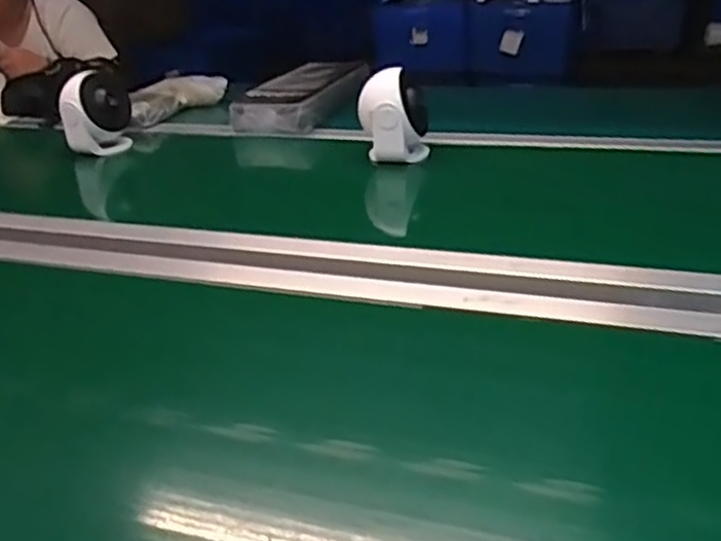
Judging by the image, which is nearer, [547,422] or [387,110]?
[387,110]

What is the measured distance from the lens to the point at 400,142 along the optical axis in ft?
3.463

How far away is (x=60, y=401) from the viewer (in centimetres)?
91.8

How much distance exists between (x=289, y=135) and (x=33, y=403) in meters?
0.575

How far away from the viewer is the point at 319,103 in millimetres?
1260

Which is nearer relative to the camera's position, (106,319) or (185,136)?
(106,319)

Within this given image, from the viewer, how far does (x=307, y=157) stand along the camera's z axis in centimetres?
124.7

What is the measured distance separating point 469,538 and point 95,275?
60.5 centimetres

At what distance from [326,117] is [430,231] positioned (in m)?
0.298

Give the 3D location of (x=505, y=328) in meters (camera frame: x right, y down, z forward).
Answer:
(0.225, 0.090, 1.134)

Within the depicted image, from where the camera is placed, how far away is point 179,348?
974 millimetres

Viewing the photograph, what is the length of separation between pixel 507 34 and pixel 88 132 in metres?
1.956

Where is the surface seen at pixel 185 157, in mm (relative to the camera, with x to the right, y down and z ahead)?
(-339, -218, 1414)

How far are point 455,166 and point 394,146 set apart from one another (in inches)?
5.36

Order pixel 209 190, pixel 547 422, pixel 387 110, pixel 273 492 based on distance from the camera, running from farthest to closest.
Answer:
pixel 209 190 → pixel 547 422 → pixel 387 110 → pixel 273 492

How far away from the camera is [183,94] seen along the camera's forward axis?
1399 millimetres

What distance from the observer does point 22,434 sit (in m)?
0.922

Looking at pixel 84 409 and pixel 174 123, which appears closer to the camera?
pixel 84 409

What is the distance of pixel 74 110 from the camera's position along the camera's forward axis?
1.154 meters

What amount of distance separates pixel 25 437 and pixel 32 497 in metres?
0.093

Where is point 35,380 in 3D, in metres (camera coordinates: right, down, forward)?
(-0.402, 0.135, 0.903)

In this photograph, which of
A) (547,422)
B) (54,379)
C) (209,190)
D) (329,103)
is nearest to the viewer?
(54,379)

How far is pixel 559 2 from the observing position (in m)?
2.705
